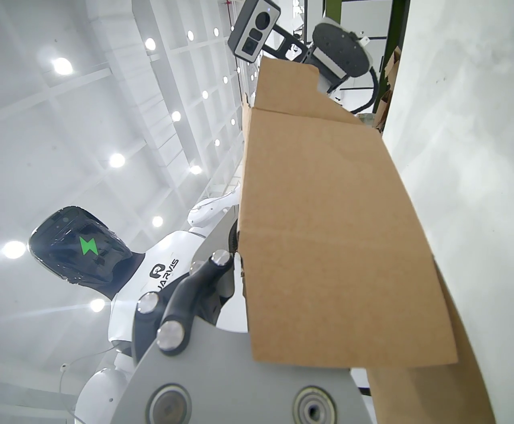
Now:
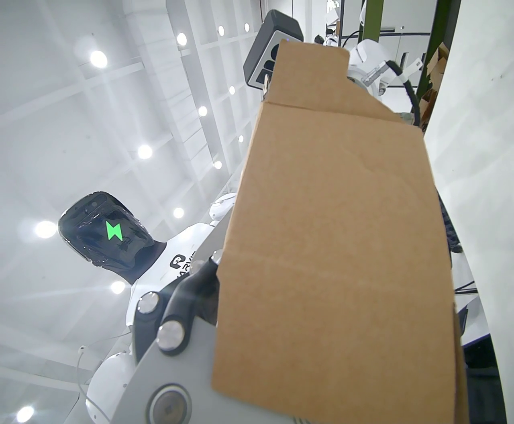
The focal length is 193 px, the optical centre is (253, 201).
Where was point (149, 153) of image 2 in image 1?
[121, 161]
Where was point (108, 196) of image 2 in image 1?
[80, 210]
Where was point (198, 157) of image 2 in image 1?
[174, 163]
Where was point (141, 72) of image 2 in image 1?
[109, 79]
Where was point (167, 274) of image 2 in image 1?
[147, 284]
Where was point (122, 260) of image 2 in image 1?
[99, 275]
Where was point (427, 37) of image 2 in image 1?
[384, 40]
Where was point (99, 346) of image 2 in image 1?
[83, 368]
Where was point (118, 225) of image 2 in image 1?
[92, 239]
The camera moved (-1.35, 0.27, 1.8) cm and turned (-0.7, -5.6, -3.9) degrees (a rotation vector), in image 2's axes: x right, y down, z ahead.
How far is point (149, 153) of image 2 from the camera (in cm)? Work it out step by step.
Match in image 1: (121, 161)
Lens distortion: small
Corrected for the turn = (121, 161) rotated by (0.7, 5.6, 3.9) degrees = (150, 153)
Disparity in x = 150 - 149 = 1 px, too small to triangulate
Depth ≈ 359.4 cm
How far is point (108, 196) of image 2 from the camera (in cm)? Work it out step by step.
Match in image 1: (80, 210)
Lens distortion: too large to triangulate
Depth ≈ 49.7 cm
